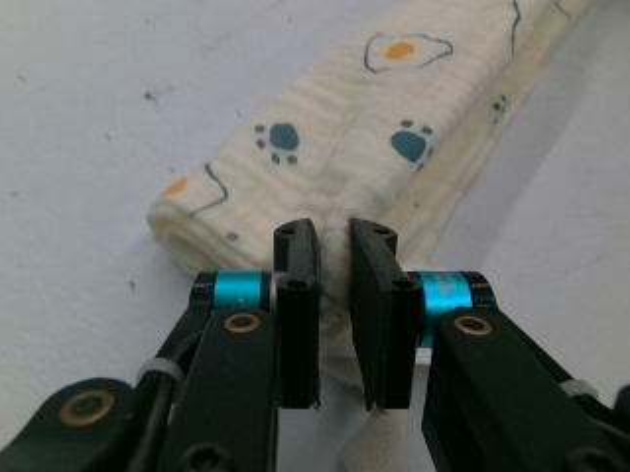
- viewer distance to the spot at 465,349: 65 millimeters
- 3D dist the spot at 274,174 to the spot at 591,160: 136 millimeters
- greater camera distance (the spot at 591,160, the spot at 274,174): the spot at 591,160
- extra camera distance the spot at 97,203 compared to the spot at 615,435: 92 millimeters
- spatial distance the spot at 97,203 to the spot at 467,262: 128 millimeters
